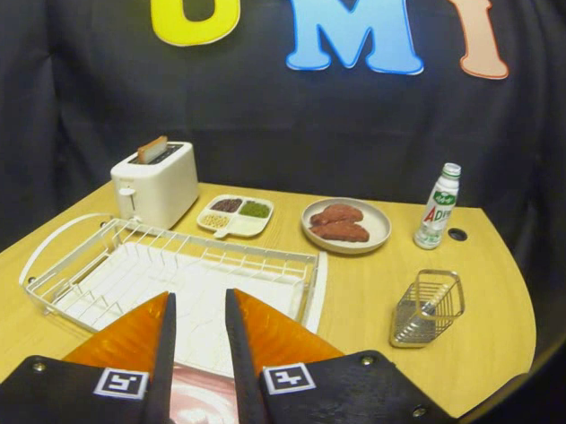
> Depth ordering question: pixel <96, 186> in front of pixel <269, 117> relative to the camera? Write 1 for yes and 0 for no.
0
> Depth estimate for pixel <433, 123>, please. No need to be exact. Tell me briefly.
In camera coordinates, pixel <433, 123> has a depth of 70 cm.
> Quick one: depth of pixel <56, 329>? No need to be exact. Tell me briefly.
Measured from the camera, pixel <56, 329> is 32 cm away.
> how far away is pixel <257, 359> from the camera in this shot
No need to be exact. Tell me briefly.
The z-distance from the camera to pixel <257, 359> is 9 cm.
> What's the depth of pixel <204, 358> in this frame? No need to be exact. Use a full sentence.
In this image, the depth of pixel <204, 358> is roughly 35 cm.
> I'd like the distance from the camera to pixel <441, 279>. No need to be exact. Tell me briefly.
The distance from the camera to pixel <441, 279> is 50 cm.
